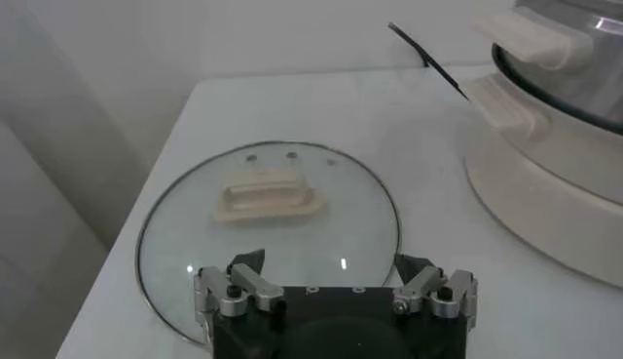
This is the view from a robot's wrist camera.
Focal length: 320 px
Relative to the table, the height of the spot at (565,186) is 85 mm.
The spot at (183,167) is 0 mm above the table.
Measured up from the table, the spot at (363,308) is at 162 mm.
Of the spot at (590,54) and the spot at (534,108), the spot at (534,108) is lower.
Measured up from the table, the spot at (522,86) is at 147 mm.
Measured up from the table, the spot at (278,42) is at 61 mm.
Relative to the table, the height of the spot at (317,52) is 39 mm.
